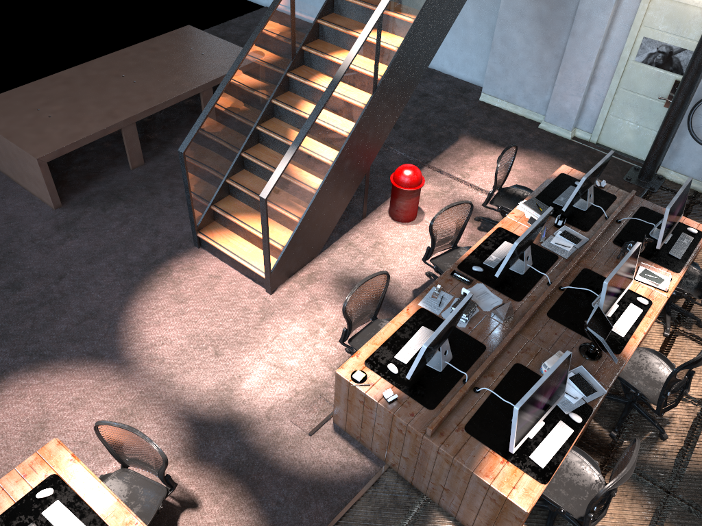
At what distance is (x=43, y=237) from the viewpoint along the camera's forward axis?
6942 millimetres

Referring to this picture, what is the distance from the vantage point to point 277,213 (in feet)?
19.4

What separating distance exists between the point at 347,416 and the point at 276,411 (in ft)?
2.28

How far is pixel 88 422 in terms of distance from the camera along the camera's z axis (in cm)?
525

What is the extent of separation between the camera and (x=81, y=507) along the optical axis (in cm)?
397

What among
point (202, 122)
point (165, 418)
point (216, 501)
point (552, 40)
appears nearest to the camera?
point (216, 501)

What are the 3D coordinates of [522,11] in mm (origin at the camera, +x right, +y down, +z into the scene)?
(2461, -3600, 8711)

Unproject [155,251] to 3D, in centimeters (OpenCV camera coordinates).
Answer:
(-220, -13, 687)

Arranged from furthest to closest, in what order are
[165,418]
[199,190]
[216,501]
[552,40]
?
[552,40] → [199,190] → [165,418] → [216,501]

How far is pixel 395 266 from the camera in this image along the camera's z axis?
6.87 metres

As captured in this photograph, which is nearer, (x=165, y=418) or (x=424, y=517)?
(x=424, y=517)

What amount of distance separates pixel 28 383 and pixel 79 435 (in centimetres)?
79

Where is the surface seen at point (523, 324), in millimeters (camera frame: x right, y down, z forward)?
(1487, 529, 5245)

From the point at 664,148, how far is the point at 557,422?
16.5ft

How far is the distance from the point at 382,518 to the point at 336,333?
1.90m

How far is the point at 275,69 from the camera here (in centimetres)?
665

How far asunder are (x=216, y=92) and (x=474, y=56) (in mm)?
5384

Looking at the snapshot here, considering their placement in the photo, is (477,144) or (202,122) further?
(477,144)

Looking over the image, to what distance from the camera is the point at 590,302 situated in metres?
5.58

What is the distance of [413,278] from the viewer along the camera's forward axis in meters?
6.75

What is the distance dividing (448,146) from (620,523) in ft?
18.0

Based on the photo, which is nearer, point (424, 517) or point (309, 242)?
point (424, 517)

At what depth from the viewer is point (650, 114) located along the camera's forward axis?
835cm
